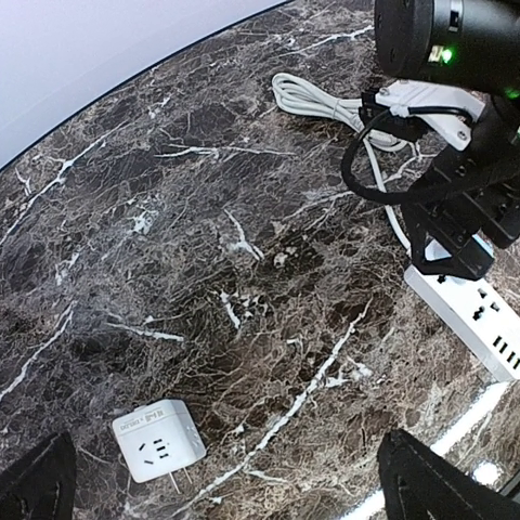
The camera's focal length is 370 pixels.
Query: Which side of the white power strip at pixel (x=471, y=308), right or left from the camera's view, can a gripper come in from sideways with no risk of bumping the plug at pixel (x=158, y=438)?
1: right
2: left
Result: 1
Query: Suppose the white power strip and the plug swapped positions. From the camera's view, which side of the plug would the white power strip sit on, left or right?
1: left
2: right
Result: 1
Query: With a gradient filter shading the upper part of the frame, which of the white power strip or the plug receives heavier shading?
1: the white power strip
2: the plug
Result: 1
